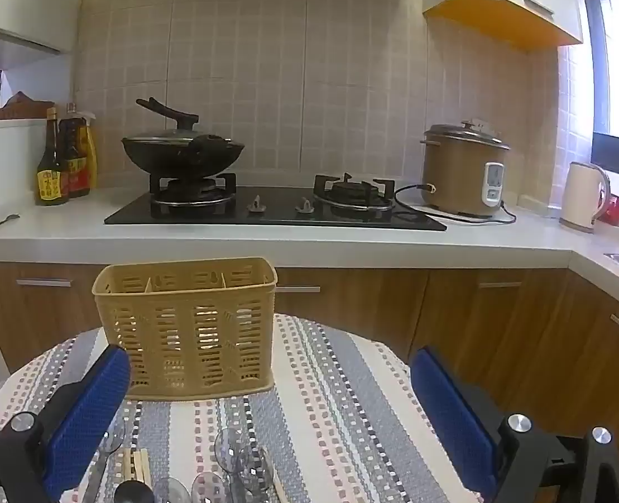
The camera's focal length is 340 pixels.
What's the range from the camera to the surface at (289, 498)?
24.9 centimeters
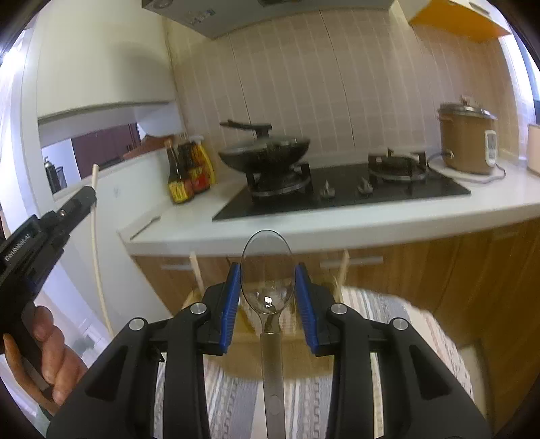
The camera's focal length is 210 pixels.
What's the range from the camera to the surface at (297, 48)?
68.1 centimeters
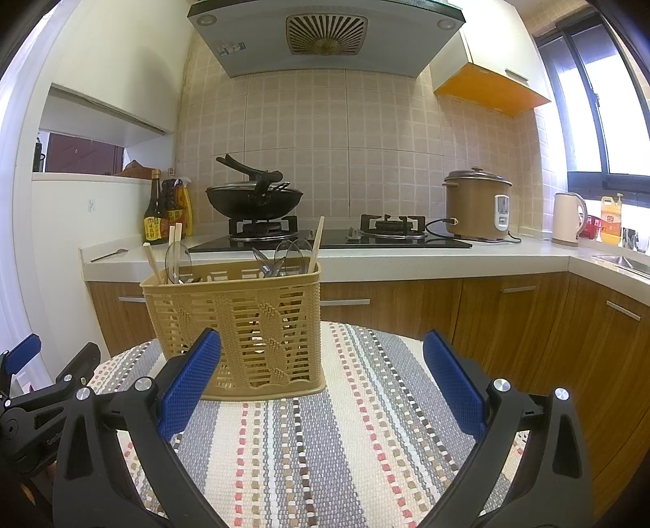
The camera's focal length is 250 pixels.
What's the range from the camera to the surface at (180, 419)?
6.2 centimeters
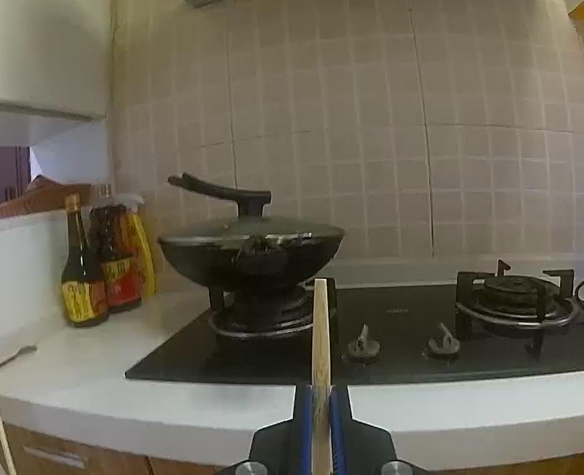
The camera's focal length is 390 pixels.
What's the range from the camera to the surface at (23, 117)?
74.0 centimeters
